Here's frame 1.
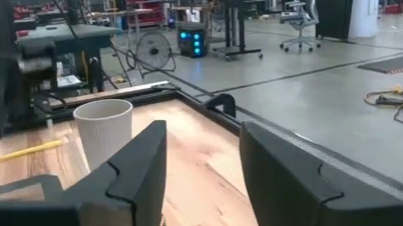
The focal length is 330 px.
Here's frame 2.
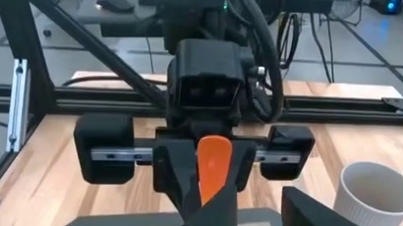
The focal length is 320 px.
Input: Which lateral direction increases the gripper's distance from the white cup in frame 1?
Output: right
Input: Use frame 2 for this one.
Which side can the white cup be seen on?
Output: right
